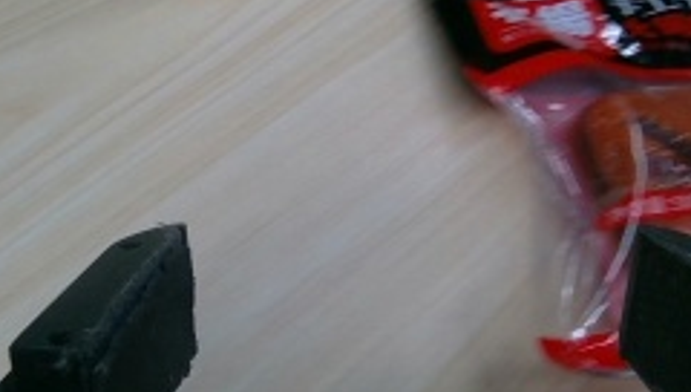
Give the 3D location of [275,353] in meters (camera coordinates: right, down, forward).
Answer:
(-0.017, 0.037, 0.146)

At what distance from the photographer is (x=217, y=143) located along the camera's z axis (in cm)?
17.9

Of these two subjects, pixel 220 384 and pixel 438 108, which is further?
pixel 438 108

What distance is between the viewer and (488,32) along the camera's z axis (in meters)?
0.196

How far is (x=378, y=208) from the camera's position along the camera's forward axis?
0.170m

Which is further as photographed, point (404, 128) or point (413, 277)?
point (404, 128)

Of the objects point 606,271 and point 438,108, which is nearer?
point 606,271

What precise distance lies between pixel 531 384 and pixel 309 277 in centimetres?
6.0

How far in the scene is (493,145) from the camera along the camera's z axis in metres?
0.184

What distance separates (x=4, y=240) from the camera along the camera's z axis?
0.522 ft

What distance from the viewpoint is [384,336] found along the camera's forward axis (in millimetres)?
150

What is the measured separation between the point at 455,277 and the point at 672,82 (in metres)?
0.087

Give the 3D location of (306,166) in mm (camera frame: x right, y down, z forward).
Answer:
(-11, -8, 177)

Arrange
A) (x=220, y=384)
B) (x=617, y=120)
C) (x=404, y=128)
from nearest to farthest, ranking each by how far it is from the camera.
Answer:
(x=220, y=384) → (x=617, y=120) → (x=404, y=128)

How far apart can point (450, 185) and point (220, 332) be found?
0.074 meters

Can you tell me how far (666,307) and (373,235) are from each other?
0.300ft

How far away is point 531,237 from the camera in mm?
168

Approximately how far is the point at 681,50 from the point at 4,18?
213mm

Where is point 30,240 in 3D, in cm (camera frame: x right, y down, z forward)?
(-8.0, 1.2, 15.9)

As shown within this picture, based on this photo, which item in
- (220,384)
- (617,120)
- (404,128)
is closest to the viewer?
(220,384)

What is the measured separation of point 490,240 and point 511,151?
32 millimetres

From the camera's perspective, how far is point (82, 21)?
20.3 centimetres

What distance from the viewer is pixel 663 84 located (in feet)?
0.583
